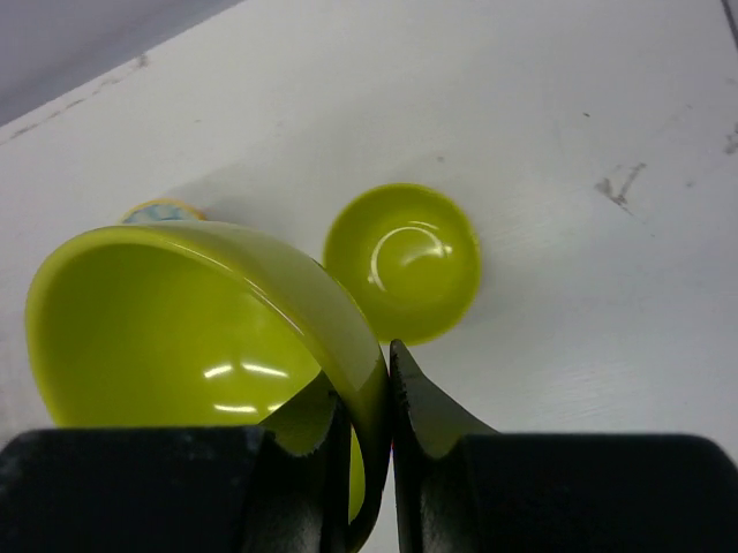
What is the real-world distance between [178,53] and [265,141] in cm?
12.3

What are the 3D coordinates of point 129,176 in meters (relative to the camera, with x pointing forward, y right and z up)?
(0.428, -0.237, 0.102)

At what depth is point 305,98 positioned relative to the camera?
0.380 m

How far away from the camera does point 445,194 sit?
1.164 feet

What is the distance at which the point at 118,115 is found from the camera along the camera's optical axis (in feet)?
1.406

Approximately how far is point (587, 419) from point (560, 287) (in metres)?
0.101

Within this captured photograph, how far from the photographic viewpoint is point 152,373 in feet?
0.528

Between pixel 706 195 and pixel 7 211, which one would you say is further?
pixel 7 211

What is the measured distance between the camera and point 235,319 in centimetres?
17.5

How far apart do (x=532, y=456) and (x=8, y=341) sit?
0.602 m

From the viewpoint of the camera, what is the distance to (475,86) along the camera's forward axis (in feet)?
1.133

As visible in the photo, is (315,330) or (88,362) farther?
(88,362)

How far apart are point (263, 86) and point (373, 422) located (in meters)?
0.363

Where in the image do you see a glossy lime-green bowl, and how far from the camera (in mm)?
(172, 311), 159 mm

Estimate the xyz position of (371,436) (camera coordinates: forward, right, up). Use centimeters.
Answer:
(10.2, -0.1, -3.4)

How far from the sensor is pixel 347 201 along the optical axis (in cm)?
37.6

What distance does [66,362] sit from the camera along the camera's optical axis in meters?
0.140

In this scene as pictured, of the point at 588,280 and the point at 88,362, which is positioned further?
the point at 588,280
